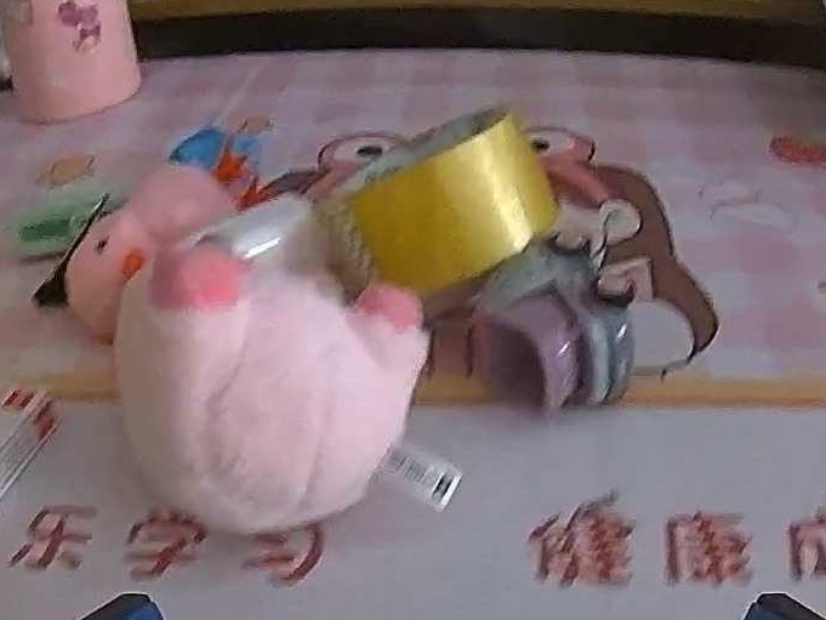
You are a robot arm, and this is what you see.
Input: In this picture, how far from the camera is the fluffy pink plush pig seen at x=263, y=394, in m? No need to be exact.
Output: Approx. 0.22 meters.
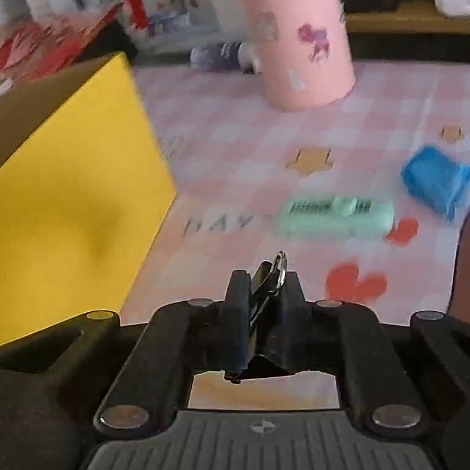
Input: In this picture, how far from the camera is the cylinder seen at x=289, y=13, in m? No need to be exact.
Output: Approx. 0.36 meters.
